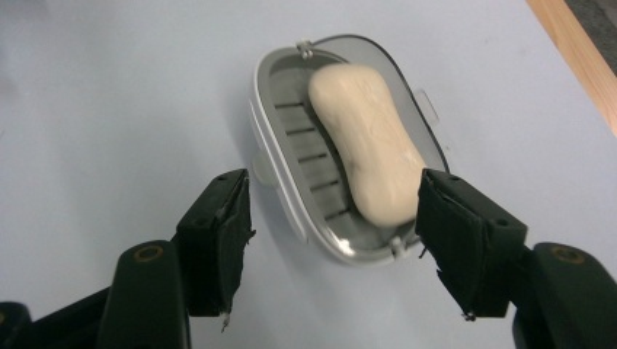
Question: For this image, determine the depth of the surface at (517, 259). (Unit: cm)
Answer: Approx. 6.9 cm

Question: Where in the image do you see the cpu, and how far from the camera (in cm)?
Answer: No cpu visible

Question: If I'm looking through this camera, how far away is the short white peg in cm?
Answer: Not found

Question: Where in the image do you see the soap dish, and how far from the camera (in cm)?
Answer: (285, 175), 15.5 cm

